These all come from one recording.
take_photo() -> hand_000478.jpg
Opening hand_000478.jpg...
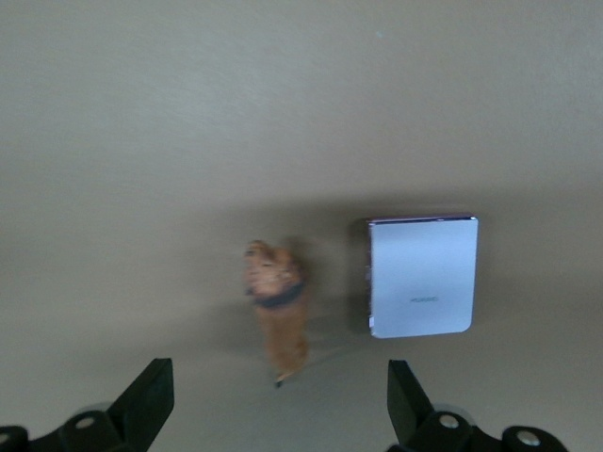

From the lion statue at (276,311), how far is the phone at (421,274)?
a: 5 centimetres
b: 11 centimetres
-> b
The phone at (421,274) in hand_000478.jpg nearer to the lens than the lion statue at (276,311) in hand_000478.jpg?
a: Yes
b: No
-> b
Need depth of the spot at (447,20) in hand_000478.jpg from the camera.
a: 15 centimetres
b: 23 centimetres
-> b
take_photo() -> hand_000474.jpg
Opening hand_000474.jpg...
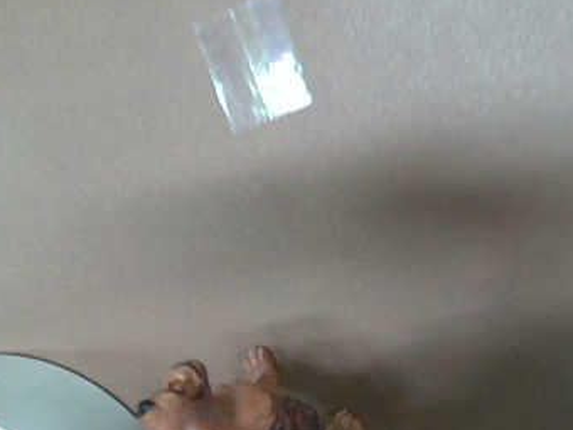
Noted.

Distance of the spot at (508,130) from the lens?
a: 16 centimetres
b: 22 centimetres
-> a
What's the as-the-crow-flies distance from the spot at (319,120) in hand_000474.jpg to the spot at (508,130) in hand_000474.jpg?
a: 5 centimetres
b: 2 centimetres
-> a
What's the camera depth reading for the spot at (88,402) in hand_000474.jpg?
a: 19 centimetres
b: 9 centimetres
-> a
